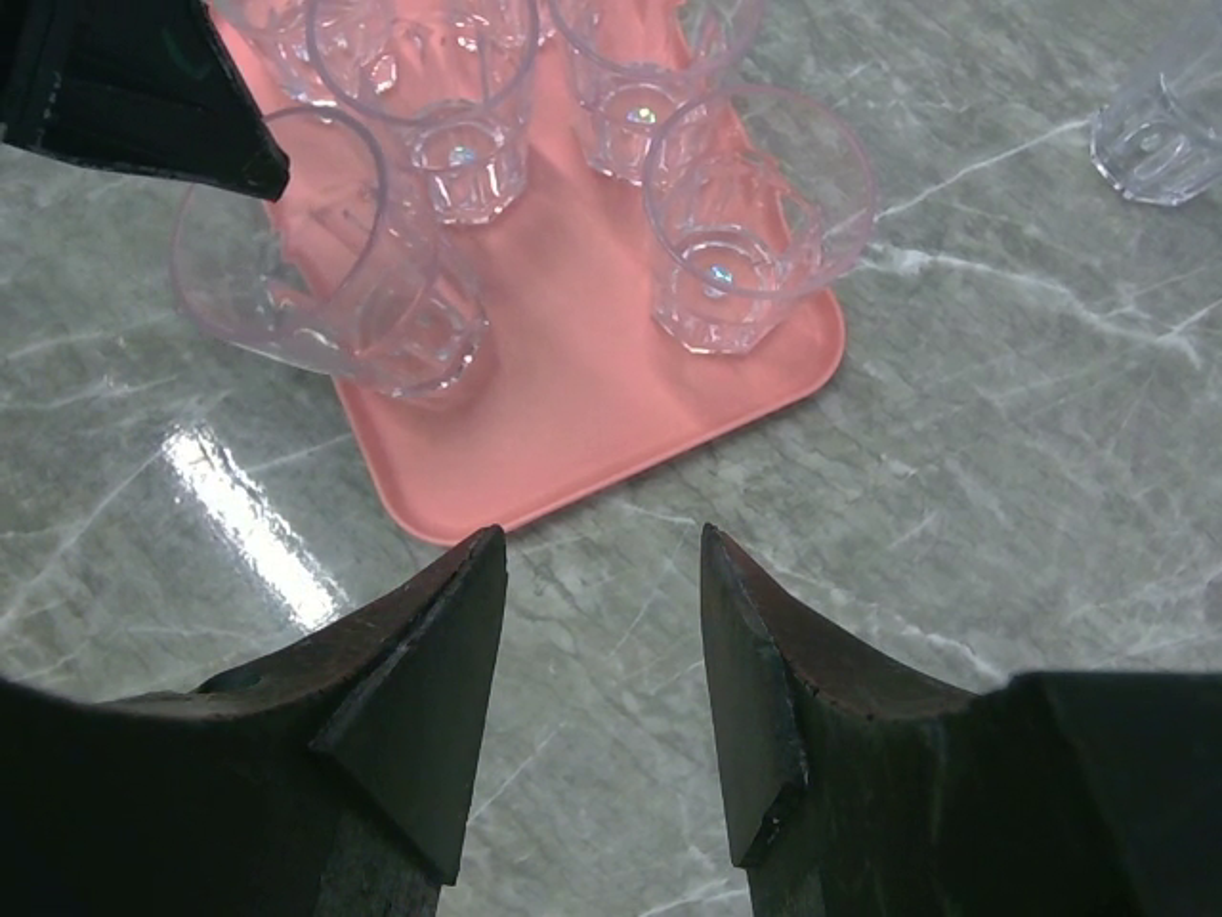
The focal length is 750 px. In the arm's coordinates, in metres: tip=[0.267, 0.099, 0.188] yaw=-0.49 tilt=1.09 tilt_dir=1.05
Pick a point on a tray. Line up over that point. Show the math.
Tray: pixel (592, 400)
Going straight down, the gripper lands at: (592, 586)
Offset right in the image: about -0.001 m
Offset up in the image: about 0.082 m
Image right, in the arm's axes = (cos(yaw), sin(yaw)) = (cos(-0.49), sin(-0.49)) = (0.882, -0.471)
Image up, in the arm's axes = (-sin(yaw), cos(yaw)) = (0.471, 0.882)
Move = offset right * image right + offset up * image up = -0.001 * (0.882, -0.471) + 0.082 * (0.471, 0.882) = (0.038, 0.073) m
Goal = tip + move = (0.267, 0.099) + (0.038, 0.073) = (0.305, 0.172) m
Distance to move = sqrt(0.038^2 + 0.073^2) = 0.082 m
Lined up before the move (within 0.02 m)? 0.082 >= 0.02, so no
